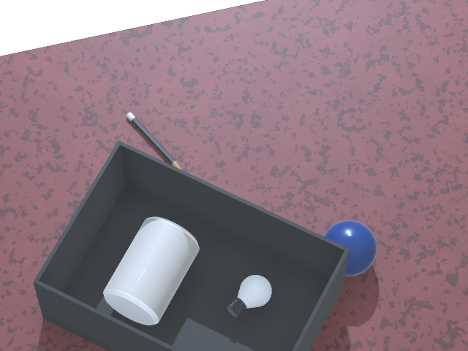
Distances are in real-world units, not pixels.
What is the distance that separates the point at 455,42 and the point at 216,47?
0.307 m

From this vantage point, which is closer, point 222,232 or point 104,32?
point 222,232

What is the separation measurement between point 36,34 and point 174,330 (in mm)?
1301

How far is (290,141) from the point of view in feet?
7.045

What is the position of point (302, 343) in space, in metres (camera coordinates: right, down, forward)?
(0.077, 0.188, 1.926)

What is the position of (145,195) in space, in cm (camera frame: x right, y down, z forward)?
(-10.8, 2.5, 211.0)

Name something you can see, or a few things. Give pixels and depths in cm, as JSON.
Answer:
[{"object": "ball", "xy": [356, 244], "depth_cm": 201.9}, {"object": "bulb", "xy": [251, 295], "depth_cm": 202.2}]

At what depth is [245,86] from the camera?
85.81 inches

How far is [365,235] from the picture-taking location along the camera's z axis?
2029 millimetres

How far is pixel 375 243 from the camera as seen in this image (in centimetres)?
204.0

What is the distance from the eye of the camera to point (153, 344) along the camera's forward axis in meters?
1.917

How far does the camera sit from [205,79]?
2184mm

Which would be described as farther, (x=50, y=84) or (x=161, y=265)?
(x=50, y=84)

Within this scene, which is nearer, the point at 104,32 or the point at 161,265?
the point at 161,265

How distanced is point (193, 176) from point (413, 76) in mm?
359

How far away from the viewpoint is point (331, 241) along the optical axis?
196.1 cm

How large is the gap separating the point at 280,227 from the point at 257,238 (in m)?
0.069

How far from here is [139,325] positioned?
80.36 inches
